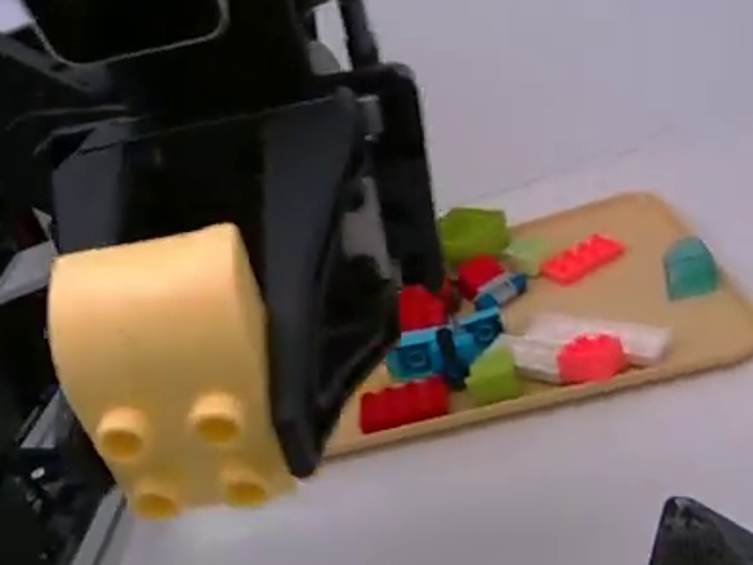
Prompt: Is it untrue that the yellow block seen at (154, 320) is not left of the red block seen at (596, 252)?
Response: Yes

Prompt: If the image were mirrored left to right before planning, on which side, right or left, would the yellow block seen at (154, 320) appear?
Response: Right

